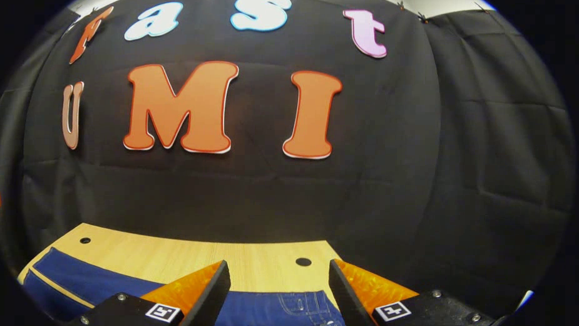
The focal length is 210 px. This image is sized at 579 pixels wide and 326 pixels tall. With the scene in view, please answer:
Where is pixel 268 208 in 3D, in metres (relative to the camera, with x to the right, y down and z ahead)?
(-0.066, 0.168, 0.635)

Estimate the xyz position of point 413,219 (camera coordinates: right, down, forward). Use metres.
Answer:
(0.544, 0.263, 0.719)

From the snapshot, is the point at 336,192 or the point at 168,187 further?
the point at 336,192

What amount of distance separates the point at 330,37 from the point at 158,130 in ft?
2.065

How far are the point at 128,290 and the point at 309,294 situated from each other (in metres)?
0.492

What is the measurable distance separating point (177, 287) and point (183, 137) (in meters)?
0.506

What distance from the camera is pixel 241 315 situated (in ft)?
1.021

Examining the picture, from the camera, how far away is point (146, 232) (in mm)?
559

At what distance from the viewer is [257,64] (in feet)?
1.663

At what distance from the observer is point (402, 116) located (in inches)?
24.96

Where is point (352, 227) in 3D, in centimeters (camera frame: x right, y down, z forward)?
(25.0, 28.4, 72.4)

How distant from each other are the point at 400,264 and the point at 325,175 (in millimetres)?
618

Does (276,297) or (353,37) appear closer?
(276,297)

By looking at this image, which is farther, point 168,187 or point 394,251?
point 394,251

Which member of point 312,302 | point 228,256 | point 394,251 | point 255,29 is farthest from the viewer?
point 394,251

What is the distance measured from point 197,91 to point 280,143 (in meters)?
0.295

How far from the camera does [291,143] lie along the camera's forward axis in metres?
0.585

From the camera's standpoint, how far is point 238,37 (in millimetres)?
474

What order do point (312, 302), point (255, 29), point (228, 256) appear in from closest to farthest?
1. point (312, 302)
2. point (255, 29)
3. point (228, 256)

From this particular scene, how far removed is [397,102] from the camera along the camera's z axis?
2.045 ft

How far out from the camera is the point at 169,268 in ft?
1.460

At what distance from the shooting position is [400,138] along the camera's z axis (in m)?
0.653

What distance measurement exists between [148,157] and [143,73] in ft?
0.982
